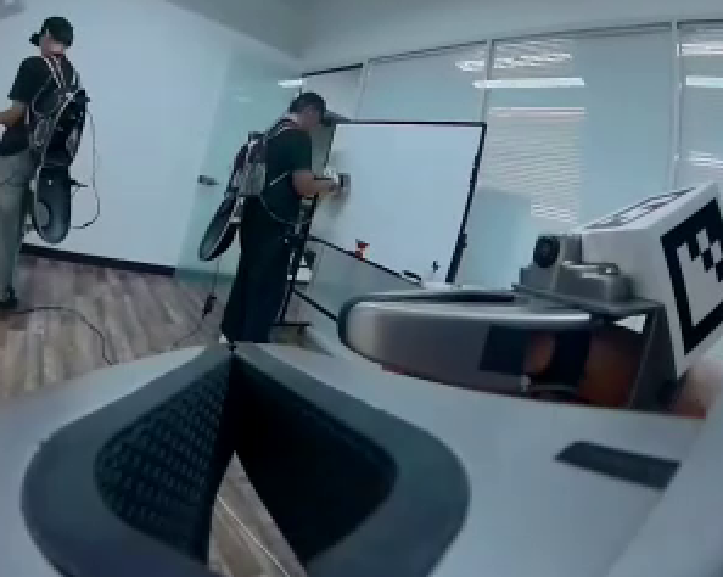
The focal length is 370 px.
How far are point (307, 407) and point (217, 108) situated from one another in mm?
3398

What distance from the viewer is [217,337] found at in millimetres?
2471

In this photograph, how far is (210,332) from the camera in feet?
8.148

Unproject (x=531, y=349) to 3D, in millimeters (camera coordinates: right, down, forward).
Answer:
(66, 25, 154)

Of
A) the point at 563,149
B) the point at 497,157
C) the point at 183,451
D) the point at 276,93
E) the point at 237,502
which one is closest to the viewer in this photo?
the point at 183,451

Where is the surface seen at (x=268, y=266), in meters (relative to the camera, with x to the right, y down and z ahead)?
(-0.490, -0.106, 1.981)

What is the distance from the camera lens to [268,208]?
1.878 meters

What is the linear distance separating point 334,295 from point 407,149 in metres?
1.084

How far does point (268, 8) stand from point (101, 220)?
263.6 cm

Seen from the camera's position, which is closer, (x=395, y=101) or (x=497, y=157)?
(x=497, y=157)

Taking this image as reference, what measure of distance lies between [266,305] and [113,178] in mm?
1789

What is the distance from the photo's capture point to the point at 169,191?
2.817 metres

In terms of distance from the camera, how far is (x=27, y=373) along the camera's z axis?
1.259 metres

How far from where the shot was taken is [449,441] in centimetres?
7.4

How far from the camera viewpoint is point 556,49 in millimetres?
1776

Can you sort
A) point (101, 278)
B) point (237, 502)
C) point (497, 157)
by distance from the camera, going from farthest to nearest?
point (101, 278) → point (497, 157) → point (237, 502)

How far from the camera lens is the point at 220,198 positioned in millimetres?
3120

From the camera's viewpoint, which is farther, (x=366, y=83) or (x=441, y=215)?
(x=366, y=83)

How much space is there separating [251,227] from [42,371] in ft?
4.245

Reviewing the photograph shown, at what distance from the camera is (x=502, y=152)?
6.774 ft

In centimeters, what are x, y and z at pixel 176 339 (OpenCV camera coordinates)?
(-112.5, 37.8, 218.8)

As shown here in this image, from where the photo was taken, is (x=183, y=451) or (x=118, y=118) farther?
(x=118, y=118)

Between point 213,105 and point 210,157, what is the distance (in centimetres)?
48.0
